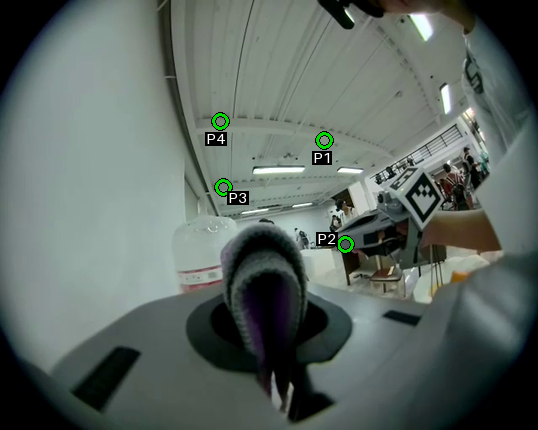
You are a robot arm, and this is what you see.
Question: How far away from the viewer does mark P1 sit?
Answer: The distance between the lens and mark P1 is 1.98 meters.

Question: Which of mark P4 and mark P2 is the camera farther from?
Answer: Of mark P4 and mark P2, the one farther from the camera is mark P4.

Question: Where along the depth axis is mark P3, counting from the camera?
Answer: Mark P3 sits 3.04 meters from the camera.

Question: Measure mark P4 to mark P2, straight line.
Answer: A string stretched from mark P4 to mark P2 would measure 1.87 meters.

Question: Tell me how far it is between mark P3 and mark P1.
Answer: The Euclidean distance from mark P3 to mark P1 measures 2.47 meters.

